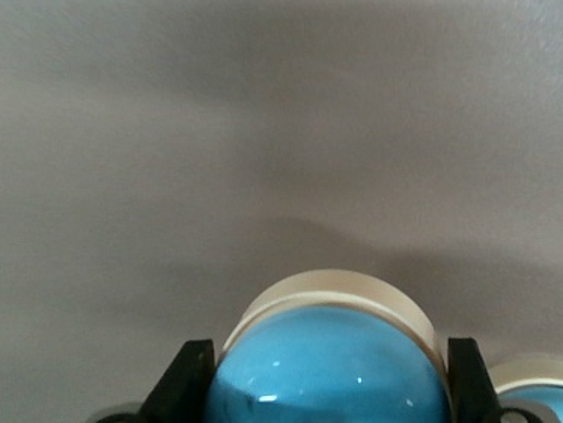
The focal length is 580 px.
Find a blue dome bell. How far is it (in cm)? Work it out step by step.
Pixel: (325, 405)
Edges: (209, 389), (449, 389)
Apparent size = 449 - 209 = 240 px
Actual size ≈ 5.4 cm
Depth = focal length * actual size / apparent size = 580 * 5.4 / 240 = 13.1 cm
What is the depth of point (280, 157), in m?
0.19
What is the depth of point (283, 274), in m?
0.20
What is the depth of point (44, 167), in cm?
20.0
